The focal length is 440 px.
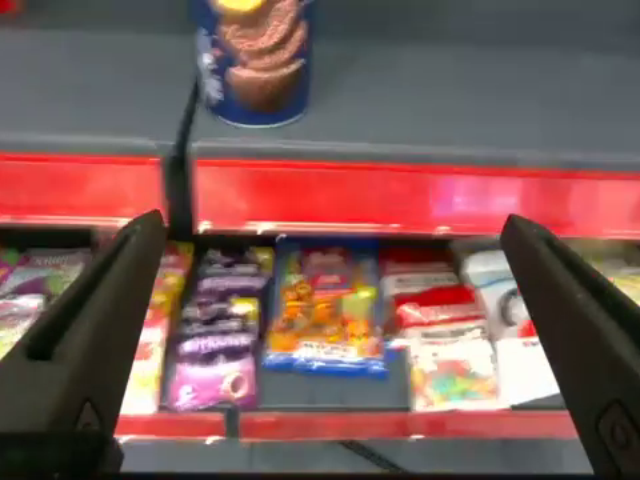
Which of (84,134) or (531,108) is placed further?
(531,108)

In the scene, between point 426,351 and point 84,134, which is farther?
point 426,351

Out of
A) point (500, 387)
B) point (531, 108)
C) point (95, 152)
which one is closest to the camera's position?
point (95, 152)

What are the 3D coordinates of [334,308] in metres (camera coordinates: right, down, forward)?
(0.019, 0.097, 0.610)

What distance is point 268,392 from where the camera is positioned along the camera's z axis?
0.554m

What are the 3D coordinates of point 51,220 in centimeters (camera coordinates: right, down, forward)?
(-15.5, -1.1, 24.4)

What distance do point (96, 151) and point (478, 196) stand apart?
0.700 feet

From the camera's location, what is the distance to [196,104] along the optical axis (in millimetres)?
273

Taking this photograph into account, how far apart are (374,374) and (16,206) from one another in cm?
45.5

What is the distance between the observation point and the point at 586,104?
0.297m

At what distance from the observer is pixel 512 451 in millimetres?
932

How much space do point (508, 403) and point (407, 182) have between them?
46.6 centimetres

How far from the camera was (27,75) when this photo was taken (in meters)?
0.275

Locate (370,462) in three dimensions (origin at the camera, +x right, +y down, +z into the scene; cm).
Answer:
(10.2, 45.6, 88.7)

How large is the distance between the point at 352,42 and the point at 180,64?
13.1cm

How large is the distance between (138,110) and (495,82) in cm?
24.0

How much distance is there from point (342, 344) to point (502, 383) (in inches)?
8.76

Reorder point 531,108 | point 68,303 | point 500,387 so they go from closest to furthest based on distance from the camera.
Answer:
point 68,303 → point 531,108 → point 500,387

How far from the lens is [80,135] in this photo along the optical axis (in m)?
0.236

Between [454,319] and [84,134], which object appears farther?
[454,319]

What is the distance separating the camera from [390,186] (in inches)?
9.64

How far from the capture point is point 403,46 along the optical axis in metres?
0.338

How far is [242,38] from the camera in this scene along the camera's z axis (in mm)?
215
